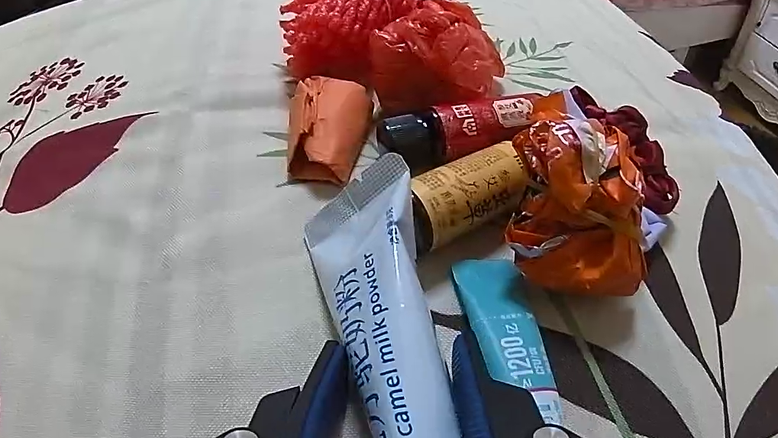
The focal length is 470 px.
Question: If the photo is rotated 180 degrees, on which side of the crumpled orange paper wrapper does the red label at (461, 124) appear, right or left?
Answer: left

Question: If a robot correctly reported which side of the teal tube the white camel milk powder sachet at (385, 327) is on, what did it report, left or right?
Answer: left

Question: Which direction, right or left, is a sideways-moving arm going if it passes over the teal tube before the white camel milk powder sachet at (385, 327)?
Answer: left

Question: If a portrait-mode effect kept the foreground crisp and blurred the background, which of the white camel milk powder sachet at (385, 327) or the crumpled orange paper wrapper would end up sharper?
Answer: the white camel milk powder sachet

Question: If the crumpled orange paper wrapper slid into the tan label at (469, 197), which way would the tan label at (469, 197) get knocked from the camera's view, right or left?
Answer: right

